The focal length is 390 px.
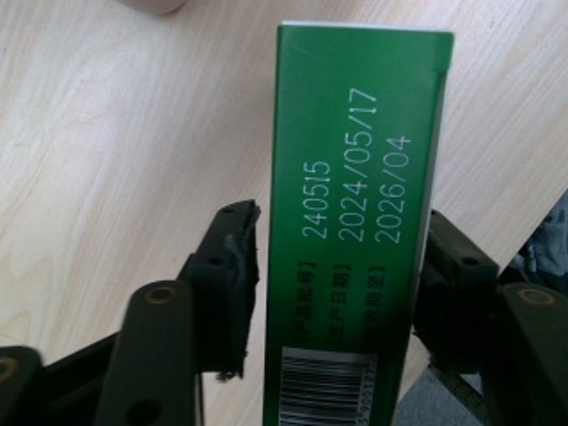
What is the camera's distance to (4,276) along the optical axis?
9.20 inches

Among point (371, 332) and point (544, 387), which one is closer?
point (544, 387)

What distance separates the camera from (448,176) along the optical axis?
0.21 metres

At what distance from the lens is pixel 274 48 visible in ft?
0.63

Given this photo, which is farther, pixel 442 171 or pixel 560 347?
pixel 442 171

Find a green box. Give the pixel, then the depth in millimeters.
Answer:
(355,220), 74 millimeters

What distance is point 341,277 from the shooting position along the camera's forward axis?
3.04 inches

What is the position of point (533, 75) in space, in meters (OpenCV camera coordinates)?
(0.127, -0.070, 0.191)

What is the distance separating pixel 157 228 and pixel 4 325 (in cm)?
12.3

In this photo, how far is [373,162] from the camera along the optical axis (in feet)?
0.23

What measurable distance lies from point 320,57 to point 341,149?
0.02m

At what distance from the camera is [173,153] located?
0.685ft

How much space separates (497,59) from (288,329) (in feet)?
0.60

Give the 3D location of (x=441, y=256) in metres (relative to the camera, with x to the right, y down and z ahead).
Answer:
(0.034, 0.009, 0.083)

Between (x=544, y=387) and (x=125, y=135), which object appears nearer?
(x=544, y=387)

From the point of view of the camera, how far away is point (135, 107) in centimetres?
20.2

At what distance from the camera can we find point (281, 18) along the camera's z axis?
188 mm

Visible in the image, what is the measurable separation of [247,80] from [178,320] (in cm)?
15.7
